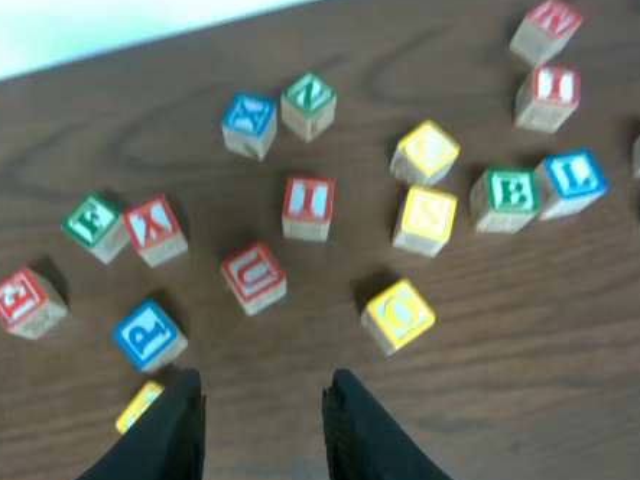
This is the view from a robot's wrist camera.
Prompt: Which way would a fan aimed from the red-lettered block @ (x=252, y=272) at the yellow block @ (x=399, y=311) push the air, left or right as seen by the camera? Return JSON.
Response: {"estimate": "right"}

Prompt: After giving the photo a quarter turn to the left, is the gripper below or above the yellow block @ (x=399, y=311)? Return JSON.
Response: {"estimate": "below"}

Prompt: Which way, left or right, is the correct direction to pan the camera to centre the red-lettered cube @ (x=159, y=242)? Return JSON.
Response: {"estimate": "left"}

